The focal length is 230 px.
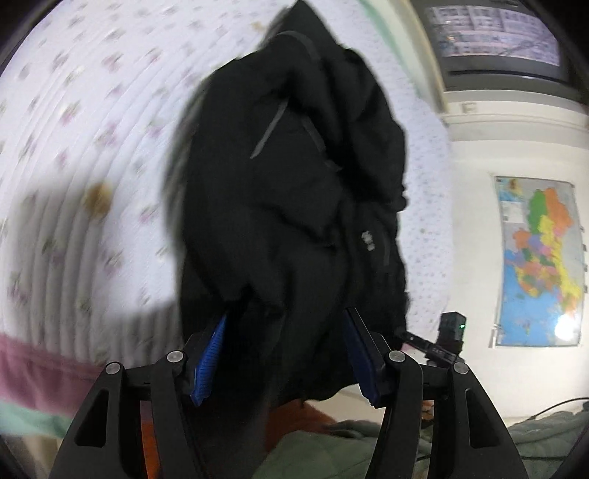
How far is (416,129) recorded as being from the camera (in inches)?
28.78

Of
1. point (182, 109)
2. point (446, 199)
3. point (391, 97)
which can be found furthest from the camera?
point (446, 199)

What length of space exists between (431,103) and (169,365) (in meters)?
1.402

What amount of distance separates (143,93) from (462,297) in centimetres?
130.4

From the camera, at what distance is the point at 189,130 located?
0.151 meters

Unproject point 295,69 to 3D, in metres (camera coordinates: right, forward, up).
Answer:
(0.006, 0.169, 0.177)

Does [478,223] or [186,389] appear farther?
[478,223]

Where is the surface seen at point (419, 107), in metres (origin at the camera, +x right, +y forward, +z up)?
(0.575, 0.739, 0.635)

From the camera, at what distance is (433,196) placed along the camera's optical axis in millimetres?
740

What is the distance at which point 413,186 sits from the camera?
27.75 inches

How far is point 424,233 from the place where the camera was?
2.367ft

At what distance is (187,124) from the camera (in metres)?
0.150

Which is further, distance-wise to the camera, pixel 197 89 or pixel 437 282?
pixel 437 282

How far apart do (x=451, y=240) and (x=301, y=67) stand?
3.343 feet

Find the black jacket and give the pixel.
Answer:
(287,205)

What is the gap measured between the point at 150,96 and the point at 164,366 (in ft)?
0.583

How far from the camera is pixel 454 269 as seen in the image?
92.9 cm

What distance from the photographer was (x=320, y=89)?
0.188 m
